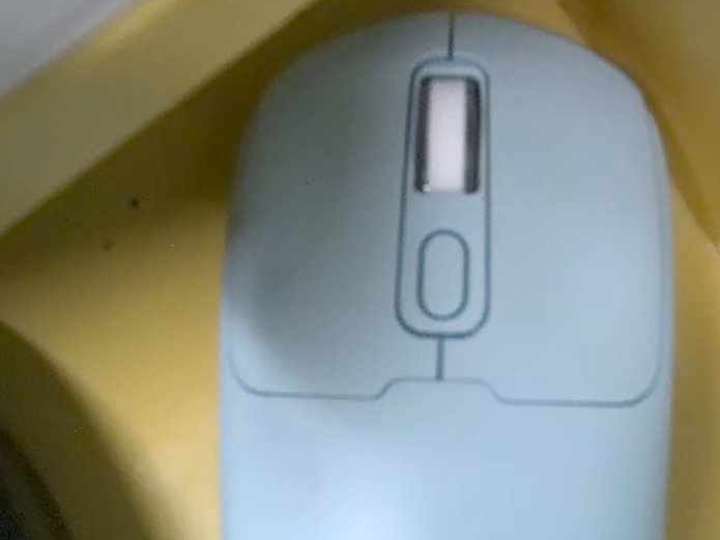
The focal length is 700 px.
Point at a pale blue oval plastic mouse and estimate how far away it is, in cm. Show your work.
Pixel: (451, 267)
Edges: (222, 442), (668, 442)
Apparent size = 668 - 222 = 446 px
Actual size ≈ 5.2 cm
Depth = focal length * actual size / apparent size = 700 * 5.2 / 446 = 8.2 cm
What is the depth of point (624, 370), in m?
0.079
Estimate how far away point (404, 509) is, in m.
0.075
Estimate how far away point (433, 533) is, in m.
0.075
